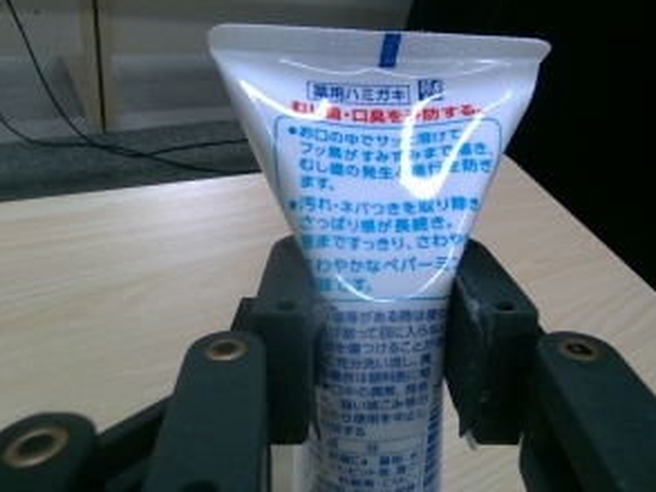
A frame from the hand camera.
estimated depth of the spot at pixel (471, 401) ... 8.1 cm
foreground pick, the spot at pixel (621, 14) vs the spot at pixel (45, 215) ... The spot at pixel (45, 215)
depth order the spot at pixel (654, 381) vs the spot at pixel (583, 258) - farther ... The spot at pixel (583, 258)
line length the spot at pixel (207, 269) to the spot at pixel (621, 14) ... 104.0 cm
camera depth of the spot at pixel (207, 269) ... 34.9 cm
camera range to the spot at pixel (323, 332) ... 8.7 cm
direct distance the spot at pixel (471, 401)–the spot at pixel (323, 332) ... 2.7 cm
